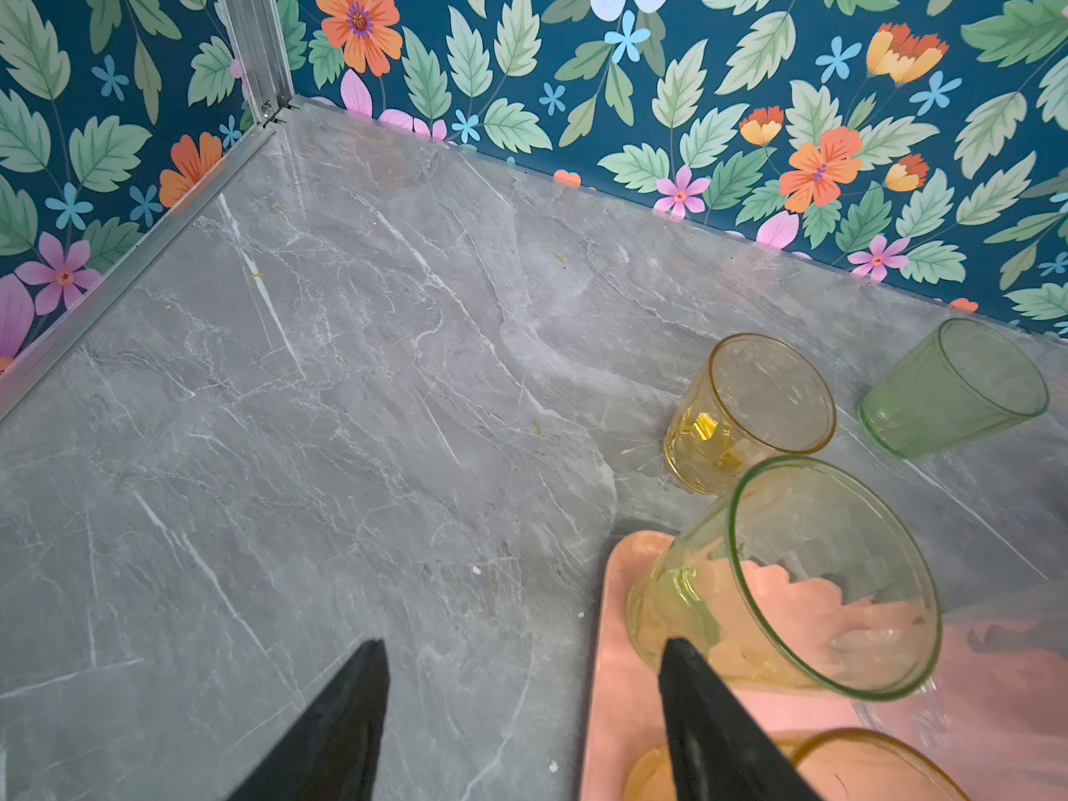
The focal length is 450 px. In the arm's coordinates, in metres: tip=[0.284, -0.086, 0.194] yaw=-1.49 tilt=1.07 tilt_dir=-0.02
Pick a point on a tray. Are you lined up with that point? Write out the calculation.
Tray: pixel (624, 724)
Going straight down, the gripper lands at: (457, 711)
Offset right in the image ~ 0.093 m
Offset up in the image ~ -0.006 m
Image right, in the arm's axes = (cos(yaw), sin(yaw)) = (cos(-1.49), sin(-1.49)) = (0.081, -0.997)
Image up, in the arm's axes = (-sin(yaw), cos(yaw)) = (0.997, 0.081)
Move = offset right * image right + offset up * image up = 0.093 * (0.081, -0.997) + (-0.006) * (0.997, 0.081) = (0.002, -0.093) m
Target = tip + move = (0.284, -0.086) + (0.002, -0.093) = (0.286, -0.179) m
Distance to move = sqrt(0.002**2 + (-0.093)**2) = 0.093 m
Lined up (within 0.02 m)? 0.093 >= 0.02, so no
